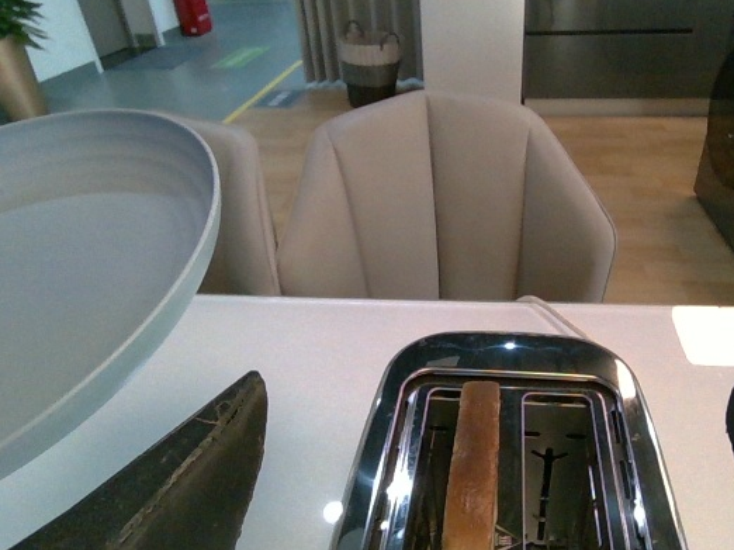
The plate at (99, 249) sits 22.4 cm from the gripper's fingertips.
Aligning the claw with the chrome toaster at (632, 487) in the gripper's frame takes 7.6 cm to the right and 14.5 cm down.
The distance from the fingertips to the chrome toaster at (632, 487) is 19.0 cm.
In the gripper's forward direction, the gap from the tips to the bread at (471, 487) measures 6.3 cm.
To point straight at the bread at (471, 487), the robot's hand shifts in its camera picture down.
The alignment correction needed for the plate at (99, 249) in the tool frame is 16.5 cm to the left and 4.7 cm down.
